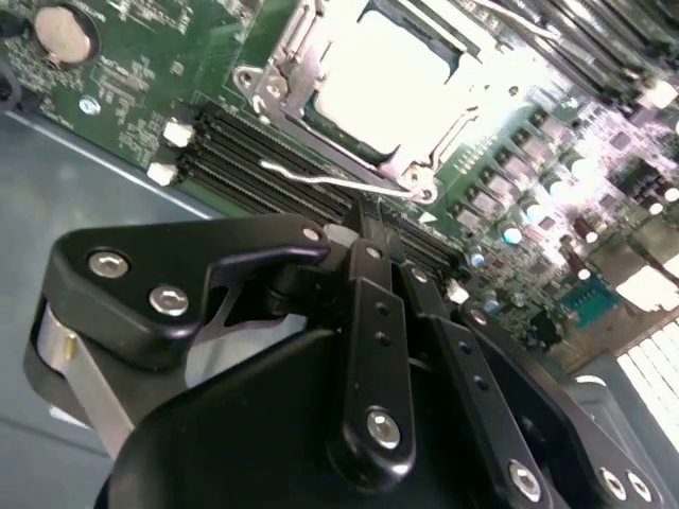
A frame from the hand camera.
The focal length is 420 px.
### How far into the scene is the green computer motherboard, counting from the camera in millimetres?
~186 mm

